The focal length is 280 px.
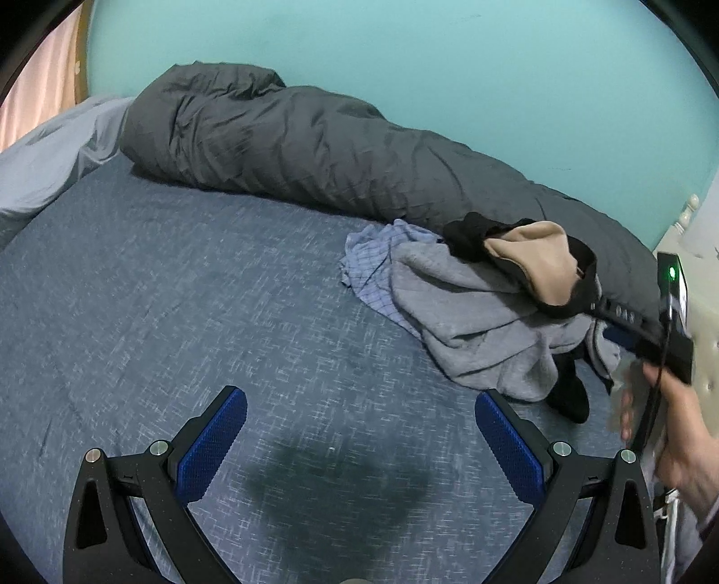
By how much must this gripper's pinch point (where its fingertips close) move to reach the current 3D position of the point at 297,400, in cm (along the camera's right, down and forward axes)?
(-6.2, 5.9, 13.2)

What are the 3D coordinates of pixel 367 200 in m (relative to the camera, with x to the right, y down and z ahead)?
(0.012, -0.177, 0.437)

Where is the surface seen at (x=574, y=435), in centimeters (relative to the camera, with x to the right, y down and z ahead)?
(34.4, 20.6, 30.9)

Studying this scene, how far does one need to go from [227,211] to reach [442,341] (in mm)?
396

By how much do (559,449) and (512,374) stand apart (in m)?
0.291

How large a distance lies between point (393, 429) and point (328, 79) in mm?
813

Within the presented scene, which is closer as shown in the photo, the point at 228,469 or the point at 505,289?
the point at 228,469

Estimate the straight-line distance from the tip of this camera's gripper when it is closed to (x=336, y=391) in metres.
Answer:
0.161

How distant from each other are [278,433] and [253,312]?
14.6cm

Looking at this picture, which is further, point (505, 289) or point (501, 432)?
point (505, 289)

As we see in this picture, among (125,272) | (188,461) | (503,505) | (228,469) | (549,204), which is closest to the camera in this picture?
(188,461)

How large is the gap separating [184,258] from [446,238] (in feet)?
1.260

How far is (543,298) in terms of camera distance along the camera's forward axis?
320 mm

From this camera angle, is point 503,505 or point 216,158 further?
point 216,158

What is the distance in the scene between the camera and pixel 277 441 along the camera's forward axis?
0.756ft

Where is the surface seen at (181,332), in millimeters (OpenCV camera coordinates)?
(-204, 30, 270)

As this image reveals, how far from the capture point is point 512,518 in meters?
0.219

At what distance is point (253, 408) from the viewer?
0.801ft

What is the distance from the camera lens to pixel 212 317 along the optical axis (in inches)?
11.58

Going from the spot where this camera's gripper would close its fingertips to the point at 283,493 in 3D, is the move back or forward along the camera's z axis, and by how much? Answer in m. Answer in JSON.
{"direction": "forward", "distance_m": 0.069}

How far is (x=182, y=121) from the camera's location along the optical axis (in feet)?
1.172

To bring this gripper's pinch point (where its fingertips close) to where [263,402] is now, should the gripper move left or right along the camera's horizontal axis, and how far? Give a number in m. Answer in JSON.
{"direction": "left", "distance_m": 0.095}

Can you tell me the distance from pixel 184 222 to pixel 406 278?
364 millimetres

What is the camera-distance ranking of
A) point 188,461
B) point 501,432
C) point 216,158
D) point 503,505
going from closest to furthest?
point 188,461 → point 501,432 → point 503,505 → point 216,158

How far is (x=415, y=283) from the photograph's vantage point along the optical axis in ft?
1.197

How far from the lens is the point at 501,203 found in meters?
0.455

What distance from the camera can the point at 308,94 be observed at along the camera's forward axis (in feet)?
1.440
